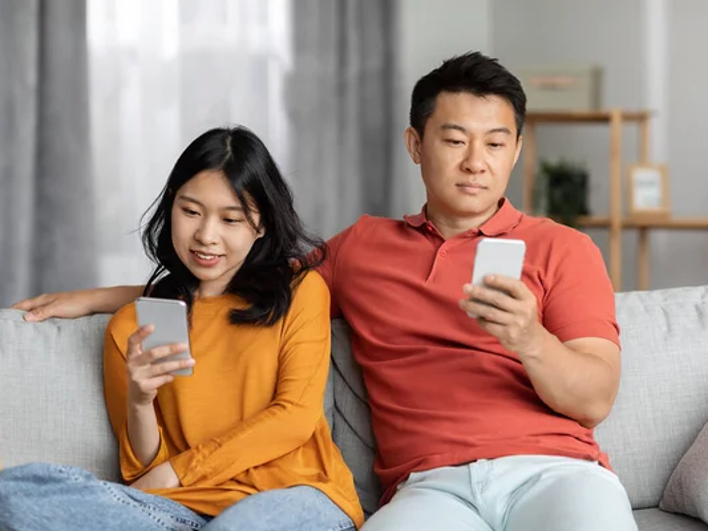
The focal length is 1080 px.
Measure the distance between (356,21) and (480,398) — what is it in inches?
102

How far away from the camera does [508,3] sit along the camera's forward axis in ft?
15.9

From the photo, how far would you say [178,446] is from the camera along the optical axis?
1770mm

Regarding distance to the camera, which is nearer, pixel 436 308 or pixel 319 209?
pixel 436 308

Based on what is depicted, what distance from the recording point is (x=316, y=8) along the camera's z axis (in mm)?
3959

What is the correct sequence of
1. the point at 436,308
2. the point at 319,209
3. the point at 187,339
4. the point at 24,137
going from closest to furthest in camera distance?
the point at 187,339 < the point at 436,308 < the point at 24,137 < the point at 319,209

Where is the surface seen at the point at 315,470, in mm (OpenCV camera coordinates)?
(-62, 328, 1730)

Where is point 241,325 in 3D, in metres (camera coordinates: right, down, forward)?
(-0.19, 0.10, 1.79)

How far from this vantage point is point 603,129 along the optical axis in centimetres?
468

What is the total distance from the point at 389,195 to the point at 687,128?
126cm

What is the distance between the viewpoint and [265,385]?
175 cm

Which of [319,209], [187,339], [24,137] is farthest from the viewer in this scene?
[319,209]

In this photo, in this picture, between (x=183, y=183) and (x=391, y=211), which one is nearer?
(x=183, y=183)

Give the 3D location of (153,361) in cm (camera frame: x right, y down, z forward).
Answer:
(-29, 14, 159)

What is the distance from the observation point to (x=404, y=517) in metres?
1.57

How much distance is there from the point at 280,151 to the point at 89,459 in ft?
7.19

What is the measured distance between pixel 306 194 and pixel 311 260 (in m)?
2.03

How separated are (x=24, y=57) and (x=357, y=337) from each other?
1.66 meters

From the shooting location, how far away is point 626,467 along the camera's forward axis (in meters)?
1.88

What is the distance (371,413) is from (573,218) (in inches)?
99.2

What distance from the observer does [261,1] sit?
149 inches

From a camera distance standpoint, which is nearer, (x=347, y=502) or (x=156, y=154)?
(x=347, y=502)

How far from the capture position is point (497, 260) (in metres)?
1.49
